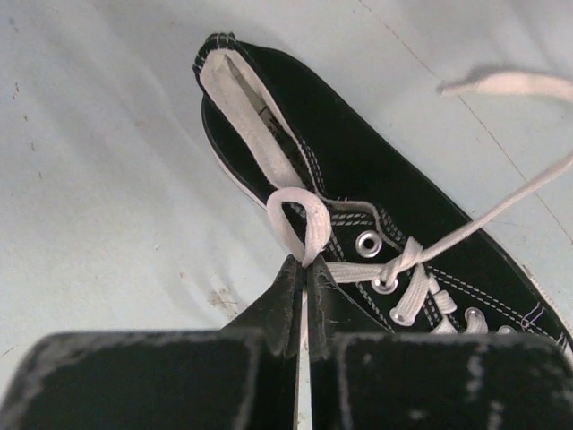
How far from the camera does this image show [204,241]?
0.685 feet

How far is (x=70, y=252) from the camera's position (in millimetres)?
211

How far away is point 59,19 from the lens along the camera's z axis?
20.8cm

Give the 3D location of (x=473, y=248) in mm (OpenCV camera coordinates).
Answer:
(88, 16, 175)

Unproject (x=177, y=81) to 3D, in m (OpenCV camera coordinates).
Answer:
(-0.057, -0.070, 0.207)

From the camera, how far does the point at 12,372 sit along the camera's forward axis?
8.38 inches

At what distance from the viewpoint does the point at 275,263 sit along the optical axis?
0.208m

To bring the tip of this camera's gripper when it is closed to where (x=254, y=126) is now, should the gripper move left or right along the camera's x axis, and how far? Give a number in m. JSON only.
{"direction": "left", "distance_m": 0.020}

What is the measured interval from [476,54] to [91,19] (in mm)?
206

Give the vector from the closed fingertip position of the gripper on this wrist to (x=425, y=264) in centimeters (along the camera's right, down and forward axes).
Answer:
(5.5, 0.4, 2.1)

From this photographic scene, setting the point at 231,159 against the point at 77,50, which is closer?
the point at 231,159

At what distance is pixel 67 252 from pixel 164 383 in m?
0.208

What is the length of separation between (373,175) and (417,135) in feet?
0.179

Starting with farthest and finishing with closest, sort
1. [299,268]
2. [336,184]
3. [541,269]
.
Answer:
[541,269] → [336,184] → [299,268]

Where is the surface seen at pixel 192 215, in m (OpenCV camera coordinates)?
(-0.049, 0.000, 0.209)

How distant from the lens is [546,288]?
204mm

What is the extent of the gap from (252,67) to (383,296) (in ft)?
0.325

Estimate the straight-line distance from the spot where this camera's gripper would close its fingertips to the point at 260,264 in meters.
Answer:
0.063

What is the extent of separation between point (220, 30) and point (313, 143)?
0.306 ft

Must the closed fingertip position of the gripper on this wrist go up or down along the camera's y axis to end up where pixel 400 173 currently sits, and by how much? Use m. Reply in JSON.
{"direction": "up", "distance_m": 0.037}

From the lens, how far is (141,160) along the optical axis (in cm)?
20.9

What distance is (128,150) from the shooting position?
0.209 meters

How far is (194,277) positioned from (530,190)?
0.190 m

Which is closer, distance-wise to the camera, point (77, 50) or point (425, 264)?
point (425, 264)

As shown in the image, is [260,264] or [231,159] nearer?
[231,159]

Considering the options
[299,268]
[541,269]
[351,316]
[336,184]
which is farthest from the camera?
[541,269]

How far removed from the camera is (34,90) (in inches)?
8.23
